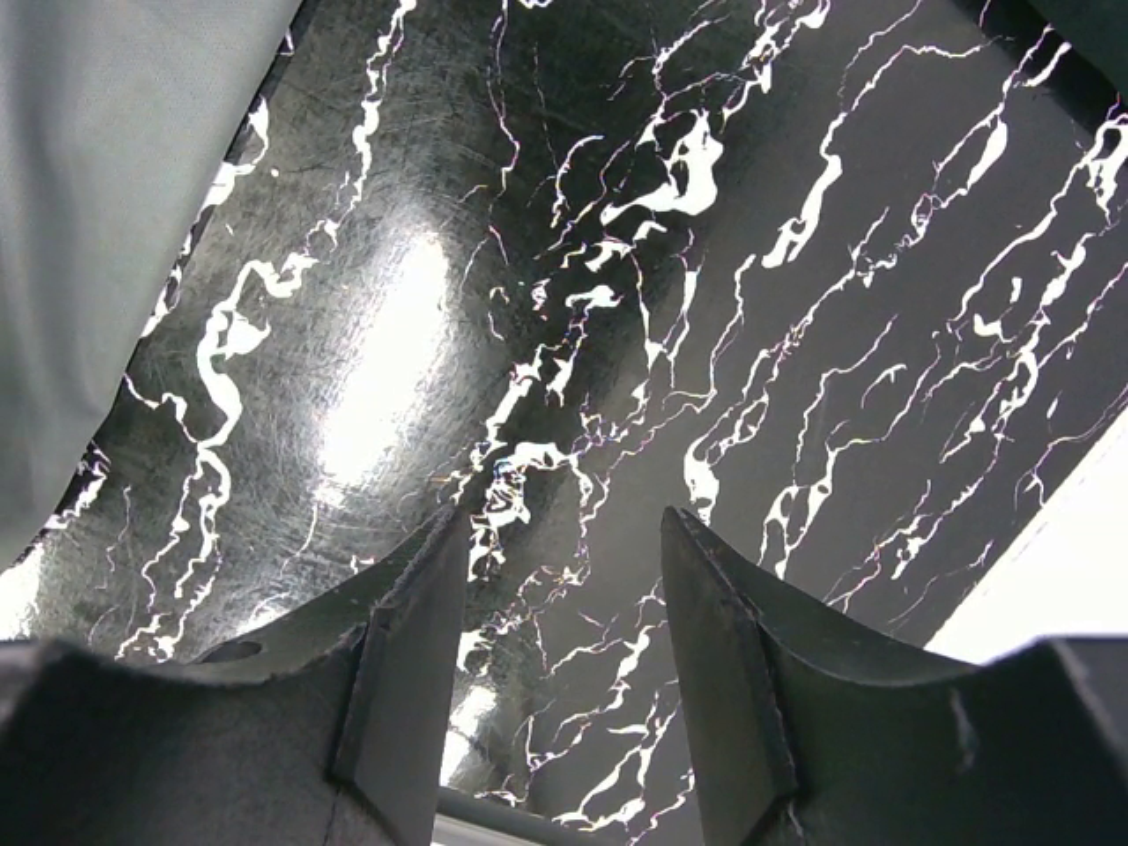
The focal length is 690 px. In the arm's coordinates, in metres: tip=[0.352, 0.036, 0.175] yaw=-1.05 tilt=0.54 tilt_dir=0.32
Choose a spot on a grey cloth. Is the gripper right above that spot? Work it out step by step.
Grey cloth: at (127, 96)
Where the gripper would land: (523, 348)
Error right in the picture ≈ -0.143 m
Error up in the picture ≈ 0.102 m
Picture right, in the arm's axes = (cos(yaw), sin(yaw)) = (cos(-1.05), sin(-1.05)) = (0.498, -0.867)
Picture up, in the arm's axes = (-sin(yaw), cos(yaw)) = (0.867, 0.498)
Move = error right · picture right + error up · picture up = -0.143 · (0.498, -0.867) + 0.102 · (0.867, 0.498) = (0.017, 0.175) m
New position = tip + move = (0.352, 0.036) + (0.017, 0.175) = (0.369, 0.211) m
Length of the move = √(0.017² + 0.175²) = 0.176 m
Lined up (within 0.02 m)? 0.176 ≥ 0.02, so no
